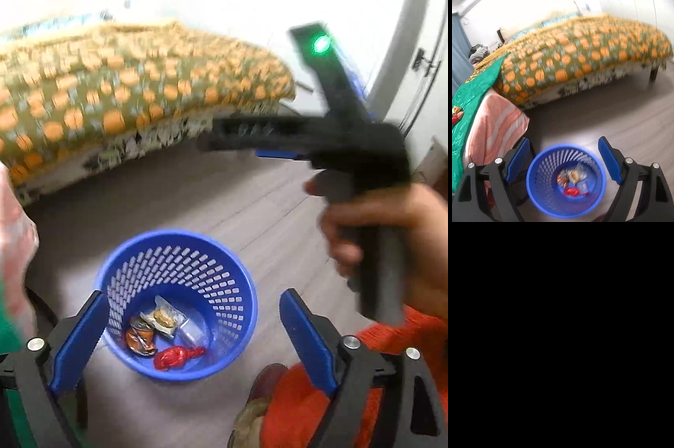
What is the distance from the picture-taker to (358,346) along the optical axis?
6.9cm

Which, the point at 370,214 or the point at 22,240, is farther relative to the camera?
the point at 22,240

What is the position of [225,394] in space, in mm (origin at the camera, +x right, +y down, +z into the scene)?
(16, 404, 476)

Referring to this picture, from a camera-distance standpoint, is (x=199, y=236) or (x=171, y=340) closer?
(x=199, y=236)

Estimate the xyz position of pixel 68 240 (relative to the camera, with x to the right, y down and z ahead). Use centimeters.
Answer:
(-45.2, 4.6, 60.6)

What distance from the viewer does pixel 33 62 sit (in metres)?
0.384

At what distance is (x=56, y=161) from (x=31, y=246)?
186mm

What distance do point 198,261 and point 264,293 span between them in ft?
0.988

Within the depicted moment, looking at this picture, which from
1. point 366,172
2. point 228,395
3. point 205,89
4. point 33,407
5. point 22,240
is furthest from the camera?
point 205,89

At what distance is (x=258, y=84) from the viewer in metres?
0.773

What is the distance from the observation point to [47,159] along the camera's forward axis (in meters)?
0.381

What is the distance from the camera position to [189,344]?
493mm

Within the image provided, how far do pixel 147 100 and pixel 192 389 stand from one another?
0.677m

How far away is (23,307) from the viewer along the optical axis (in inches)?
7.46

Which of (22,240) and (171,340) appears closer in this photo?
(22,240)

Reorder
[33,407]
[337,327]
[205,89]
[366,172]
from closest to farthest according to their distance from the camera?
[33,407] < [366,172] < [205,89] < [337,327]

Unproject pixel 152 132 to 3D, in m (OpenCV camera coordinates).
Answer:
(-0.205, -0.271, 0.653)

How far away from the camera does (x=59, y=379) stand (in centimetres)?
5.1

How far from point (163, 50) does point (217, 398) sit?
93.0cm

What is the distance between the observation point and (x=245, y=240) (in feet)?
2.568

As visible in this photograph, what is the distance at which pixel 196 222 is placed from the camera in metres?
0.778

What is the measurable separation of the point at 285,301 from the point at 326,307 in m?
0.697

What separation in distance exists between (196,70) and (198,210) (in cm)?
45.1
